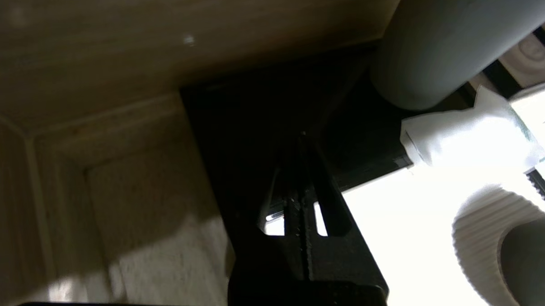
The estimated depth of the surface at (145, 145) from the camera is 25.1 centimetres.
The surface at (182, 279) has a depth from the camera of 20.8 centimetres.
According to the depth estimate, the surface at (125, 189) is 23.2 centimetres from the camera.
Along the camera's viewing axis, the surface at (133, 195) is 23.1 centimetres out.
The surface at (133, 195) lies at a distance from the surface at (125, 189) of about 0.9 centimetres.
